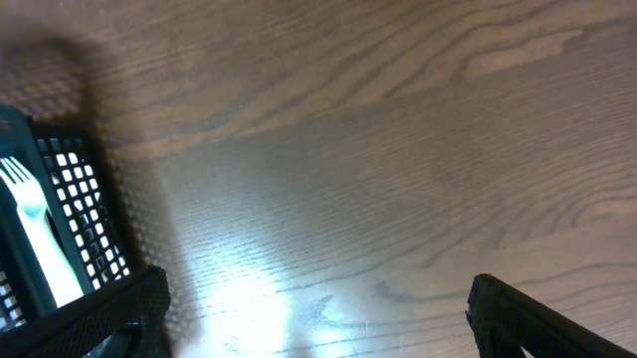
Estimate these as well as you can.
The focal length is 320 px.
how far is the white plastic fork away from the gripper tips
Report lengths in centimeters.
The distance from the fingertips to the white plastic fork is 31.7 centimetres.
